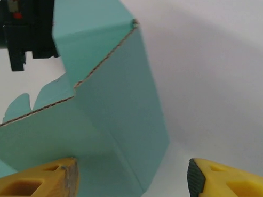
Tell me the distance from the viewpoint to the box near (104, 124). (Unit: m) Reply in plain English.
The distance between the lens and the box near (104, 124) is 0.090 m.

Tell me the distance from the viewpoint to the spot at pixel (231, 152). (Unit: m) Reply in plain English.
The distance between the lens and the spot at pixel (231, 152) is 0.214 m.

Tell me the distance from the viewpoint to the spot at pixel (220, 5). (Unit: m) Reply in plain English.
The distance between the lens and the spot at pixel (220, 5) is 0.307 m.

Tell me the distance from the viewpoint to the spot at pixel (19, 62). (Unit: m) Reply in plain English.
The distance between the lens and the spot at pixel (19, 62) is 0.201 m.

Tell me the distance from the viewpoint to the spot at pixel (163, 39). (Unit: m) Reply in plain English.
The distance between the lens and the spot at pixel (163, 39) is 0.320 m.

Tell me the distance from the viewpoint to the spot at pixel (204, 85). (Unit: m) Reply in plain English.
The distance between the lens and the spot at pixel (204, 85) is 0.259 m.

